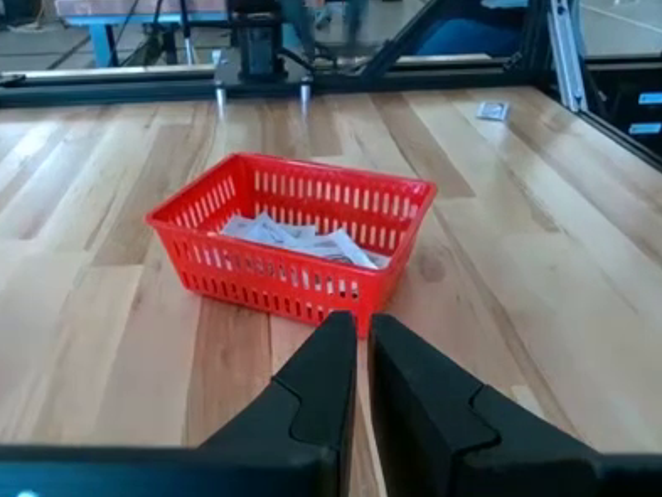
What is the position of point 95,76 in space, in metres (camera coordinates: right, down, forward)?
(-0.322, -0.235, 0.733)

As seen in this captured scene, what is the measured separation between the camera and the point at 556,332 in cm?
31.6

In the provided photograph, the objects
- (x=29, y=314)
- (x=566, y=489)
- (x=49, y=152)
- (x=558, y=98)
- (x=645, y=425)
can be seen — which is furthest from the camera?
(x=558, y=98)

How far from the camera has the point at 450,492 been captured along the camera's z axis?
0.208 feet

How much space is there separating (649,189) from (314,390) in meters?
0.492

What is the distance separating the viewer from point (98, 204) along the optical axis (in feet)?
1.507

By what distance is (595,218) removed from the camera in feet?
1.421

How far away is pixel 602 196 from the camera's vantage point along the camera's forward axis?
46.5 cm

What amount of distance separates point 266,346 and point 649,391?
0.197 metres

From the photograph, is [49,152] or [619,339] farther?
[49,152]

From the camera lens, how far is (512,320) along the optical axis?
326mm

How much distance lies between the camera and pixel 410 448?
7.7 centimetres

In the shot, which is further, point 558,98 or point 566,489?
point 558,98

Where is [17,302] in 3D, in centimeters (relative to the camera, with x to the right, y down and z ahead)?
(-20.2, 3.5, 34.4)

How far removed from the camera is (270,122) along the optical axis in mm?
630

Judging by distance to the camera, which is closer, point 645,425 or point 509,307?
point 645,425

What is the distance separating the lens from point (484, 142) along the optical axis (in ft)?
1.872

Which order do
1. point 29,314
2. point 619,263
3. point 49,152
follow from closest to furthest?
point 29,314 → point 619,263 → point 49,152

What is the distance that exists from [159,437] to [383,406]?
0.195 meters

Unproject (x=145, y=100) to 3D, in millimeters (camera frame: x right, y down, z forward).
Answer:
(-243, -194, 708)

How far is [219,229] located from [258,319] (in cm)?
8.8

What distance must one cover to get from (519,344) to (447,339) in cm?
4.0

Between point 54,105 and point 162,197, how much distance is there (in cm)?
34.8
